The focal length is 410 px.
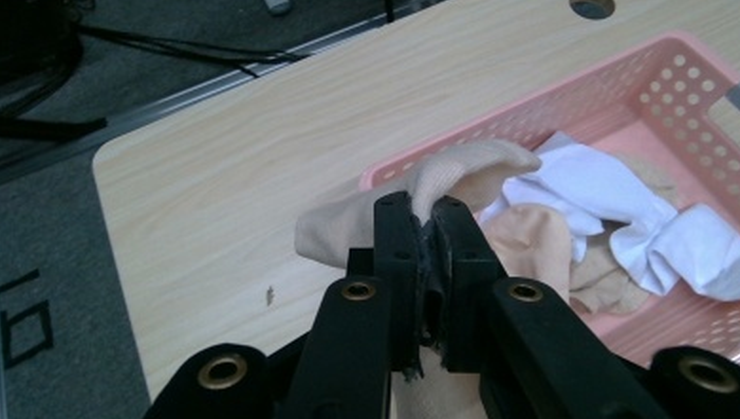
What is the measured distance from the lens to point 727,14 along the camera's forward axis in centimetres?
42.7

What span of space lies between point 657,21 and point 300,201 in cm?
42.4

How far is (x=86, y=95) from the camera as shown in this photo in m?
1.272

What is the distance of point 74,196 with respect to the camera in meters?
1.139

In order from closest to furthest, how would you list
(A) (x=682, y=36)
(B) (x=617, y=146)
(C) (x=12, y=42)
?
(A) (x=682, y=36)
(B) (x=617, y=146)
(C) (x=12, y=42)

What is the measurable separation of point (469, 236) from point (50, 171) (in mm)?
1428

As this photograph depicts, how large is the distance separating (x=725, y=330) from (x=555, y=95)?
0.200 m

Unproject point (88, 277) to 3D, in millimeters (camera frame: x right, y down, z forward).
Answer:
(-704, 171, 1045)

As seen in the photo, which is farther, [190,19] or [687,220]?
[190,19]

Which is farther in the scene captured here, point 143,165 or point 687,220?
point 143,165

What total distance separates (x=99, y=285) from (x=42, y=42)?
792 millimetres

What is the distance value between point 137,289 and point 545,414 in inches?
14.75

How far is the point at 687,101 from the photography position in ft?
1.087

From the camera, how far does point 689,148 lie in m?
0.346

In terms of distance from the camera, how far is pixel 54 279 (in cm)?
105.0

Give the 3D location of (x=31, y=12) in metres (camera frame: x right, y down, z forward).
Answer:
(-1.017, -0.594, 1.257)

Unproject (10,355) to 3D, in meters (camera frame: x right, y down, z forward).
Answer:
(-0.840, 0.342, 0.984)

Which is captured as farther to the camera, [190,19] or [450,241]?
[190,19]

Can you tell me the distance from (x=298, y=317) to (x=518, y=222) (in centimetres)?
18.9

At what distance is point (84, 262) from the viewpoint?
41.81 inches

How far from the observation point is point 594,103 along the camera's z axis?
0.360 metres

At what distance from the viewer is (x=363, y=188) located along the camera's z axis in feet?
0.923

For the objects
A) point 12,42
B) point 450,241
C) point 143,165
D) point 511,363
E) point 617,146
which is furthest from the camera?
point 12,42
